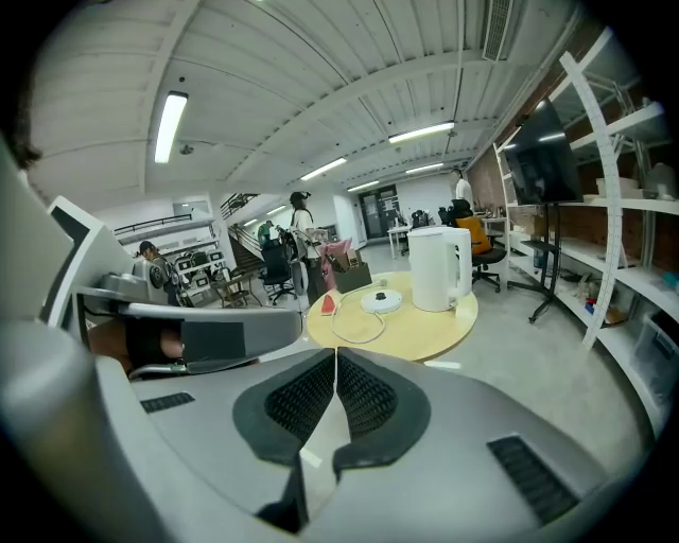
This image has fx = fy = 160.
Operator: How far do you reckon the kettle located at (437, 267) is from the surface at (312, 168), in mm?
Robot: 4658 millimetres.
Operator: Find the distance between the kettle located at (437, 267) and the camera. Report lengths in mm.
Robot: 378 millimetres.
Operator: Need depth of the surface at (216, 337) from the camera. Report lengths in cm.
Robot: 6.5 centimetres.
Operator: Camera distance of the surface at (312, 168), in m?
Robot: 3.989 metres.
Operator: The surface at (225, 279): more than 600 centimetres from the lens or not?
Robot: No.
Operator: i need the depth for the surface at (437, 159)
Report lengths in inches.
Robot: 158.3 inches.
